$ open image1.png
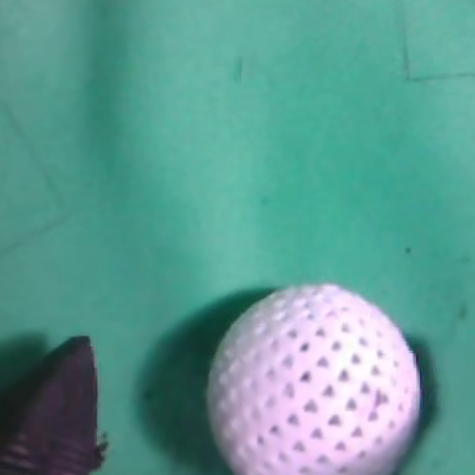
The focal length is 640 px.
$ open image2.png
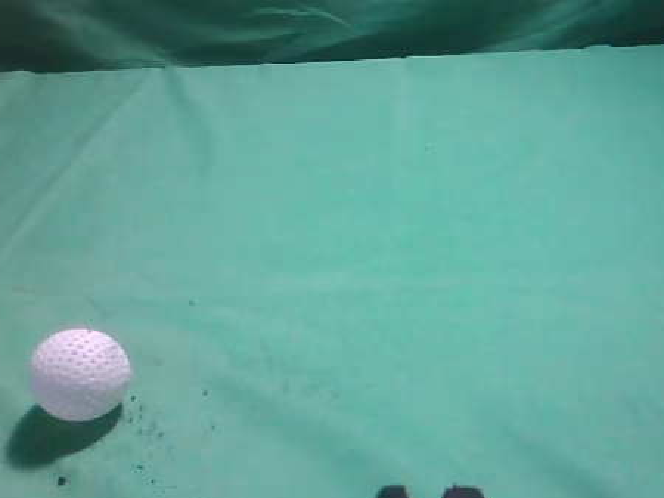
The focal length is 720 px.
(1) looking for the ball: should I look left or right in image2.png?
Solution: left
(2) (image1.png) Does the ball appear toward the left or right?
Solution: right
